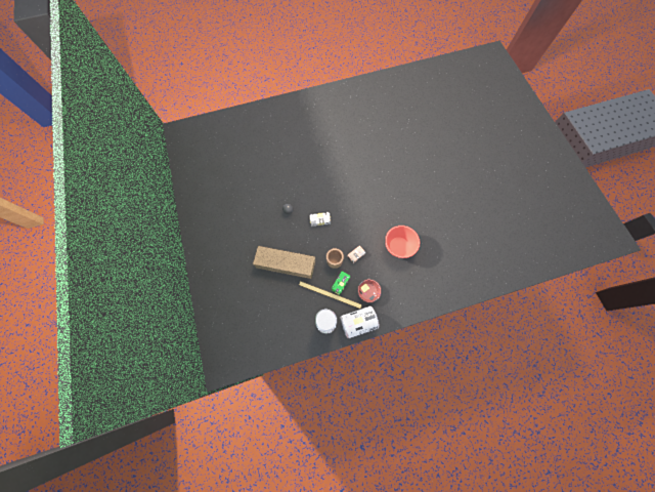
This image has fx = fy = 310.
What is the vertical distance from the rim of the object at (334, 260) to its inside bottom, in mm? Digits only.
44
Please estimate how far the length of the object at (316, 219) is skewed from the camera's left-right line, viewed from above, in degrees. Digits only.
8
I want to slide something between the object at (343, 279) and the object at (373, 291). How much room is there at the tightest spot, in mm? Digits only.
42
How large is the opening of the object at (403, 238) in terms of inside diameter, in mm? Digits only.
113
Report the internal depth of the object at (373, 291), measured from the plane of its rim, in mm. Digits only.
21
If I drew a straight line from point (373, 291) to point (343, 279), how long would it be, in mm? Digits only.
117
